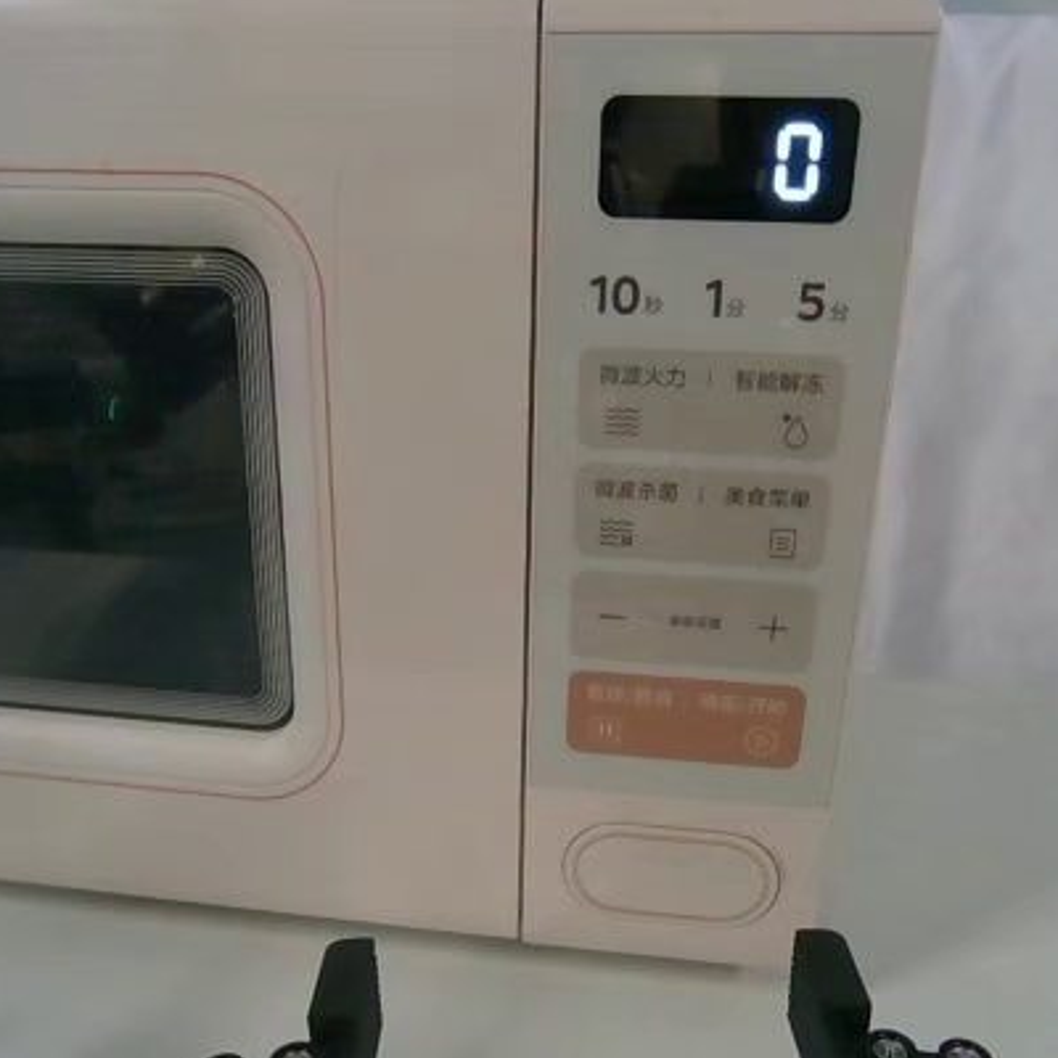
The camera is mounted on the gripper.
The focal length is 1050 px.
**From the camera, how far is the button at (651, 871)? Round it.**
0.28 metres.

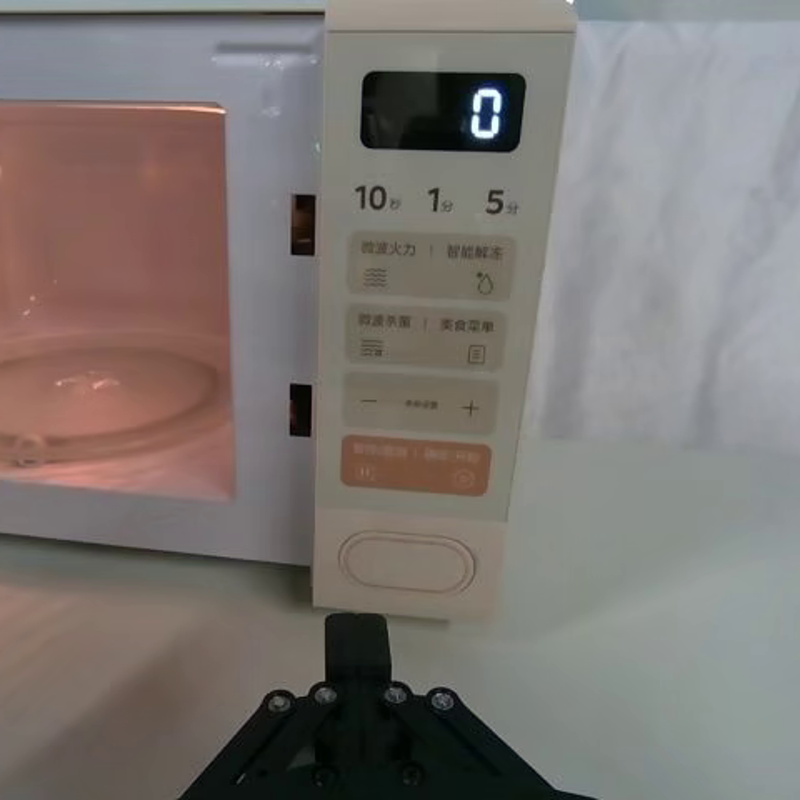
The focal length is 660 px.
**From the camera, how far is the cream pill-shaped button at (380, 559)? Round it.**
0.28 metres.

